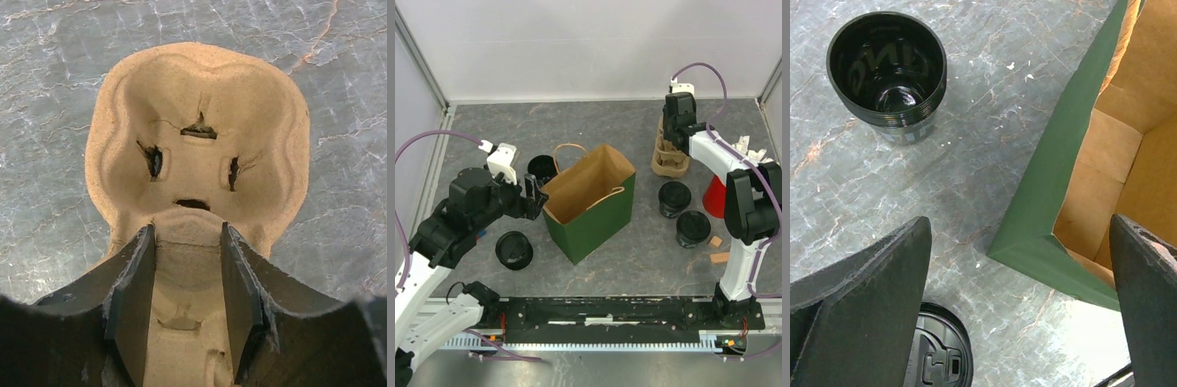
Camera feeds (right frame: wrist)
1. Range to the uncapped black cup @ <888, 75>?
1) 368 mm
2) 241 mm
1)
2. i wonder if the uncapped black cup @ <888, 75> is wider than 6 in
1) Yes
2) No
2)
